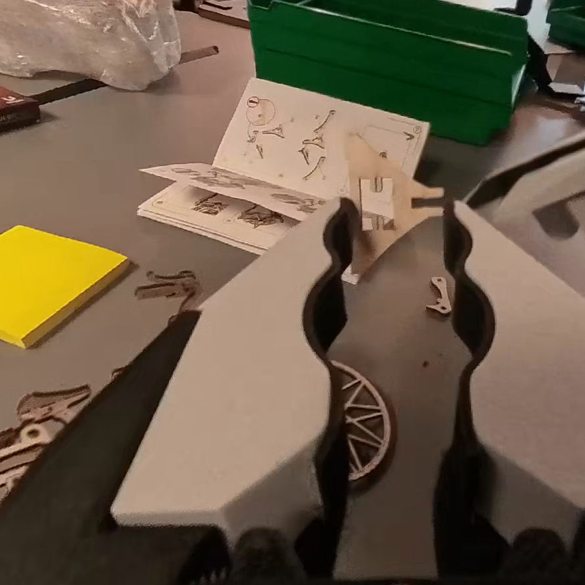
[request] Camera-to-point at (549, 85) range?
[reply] 66.4 centimeters, roughly.
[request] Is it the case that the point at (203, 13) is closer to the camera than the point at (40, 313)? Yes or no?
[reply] no
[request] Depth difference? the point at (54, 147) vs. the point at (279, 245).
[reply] The point at (54, 147) is 36.1 centimeters farther back.
